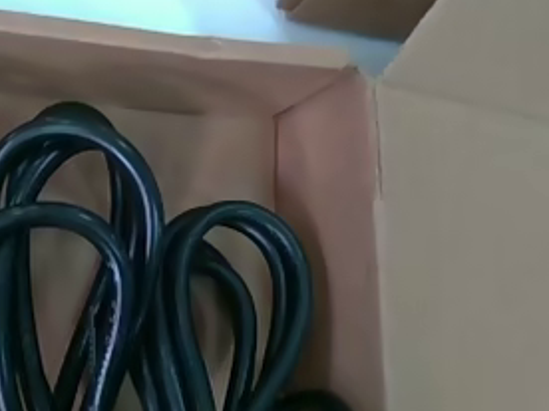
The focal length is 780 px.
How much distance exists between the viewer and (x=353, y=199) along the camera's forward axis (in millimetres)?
245

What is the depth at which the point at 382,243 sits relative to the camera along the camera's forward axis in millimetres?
237

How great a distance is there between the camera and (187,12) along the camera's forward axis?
0.934 ft

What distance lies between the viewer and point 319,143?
0.858 ft

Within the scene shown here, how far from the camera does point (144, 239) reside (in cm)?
20.2

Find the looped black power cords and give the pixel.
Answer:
(36,340)

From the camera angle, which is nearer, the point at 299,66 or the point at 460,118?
the point at 299,66

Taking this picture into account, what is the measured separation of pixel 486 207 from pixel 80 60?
137 millimetres

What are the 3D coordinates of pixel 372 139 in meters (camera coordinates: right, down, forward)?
(0.029, -0.020, 0.243)

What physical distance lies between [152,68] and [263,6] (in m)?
0.084

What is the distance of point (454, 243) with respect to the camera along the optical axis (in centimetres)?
25.2

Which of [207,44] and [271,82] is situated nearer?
[207,44]

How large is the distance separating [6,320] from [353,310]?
10.4 cm

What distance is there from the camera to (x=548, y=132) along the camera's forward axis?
0.285m

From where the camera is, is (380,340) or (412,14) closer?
(380,340)

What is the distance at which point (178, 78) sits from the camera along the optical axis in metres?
0.238

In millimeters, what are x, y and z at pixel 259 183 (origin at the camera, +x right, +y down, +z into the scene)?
(-6, -8, 277)

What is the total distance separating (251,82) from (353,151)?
1.51 inches
